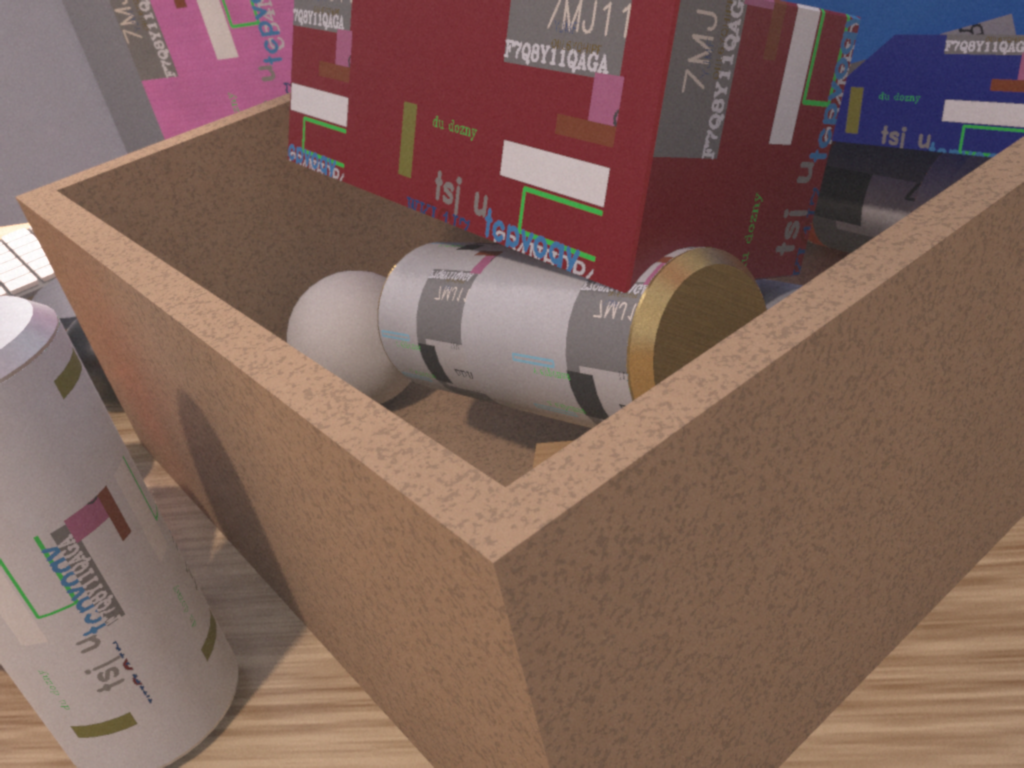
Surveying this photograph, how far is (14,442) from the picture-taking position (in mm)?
210

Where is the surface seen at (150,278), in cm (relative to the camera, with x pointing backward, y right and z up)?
(-26.3, -10.2, 3.0)

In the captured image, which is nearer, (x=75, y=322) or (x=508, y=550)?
(x=508, y=550)

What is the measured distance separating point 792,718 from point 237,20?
462mm

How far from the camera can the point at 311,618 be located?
0.959 ft

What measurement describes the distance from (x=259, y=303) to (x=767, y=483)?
292mm

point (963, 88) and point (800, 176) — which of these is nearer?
point (800, 176)

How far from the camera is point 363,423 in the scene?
18.1cm

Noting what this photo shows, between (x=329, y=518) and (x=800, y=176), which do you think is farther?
(x=800, y=176)

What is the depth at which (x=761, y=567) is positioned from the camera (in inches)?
7.71

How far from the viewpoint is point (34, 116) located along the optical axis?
8.835ft

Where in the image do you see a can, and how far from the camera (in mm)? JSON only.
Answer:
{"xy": [555, 325], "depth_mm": 250}

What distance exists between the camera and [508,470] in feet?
1.151

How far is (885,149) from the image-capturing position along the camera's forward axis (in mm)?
396

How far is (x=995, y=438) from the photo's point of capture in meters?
0.253

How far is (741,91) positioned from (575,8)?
4.6cm

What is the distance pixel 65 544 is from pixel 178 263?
191mm

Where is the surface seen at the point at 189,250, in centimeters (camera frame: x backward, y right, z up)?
(-39.3, -13.5, 5.6)
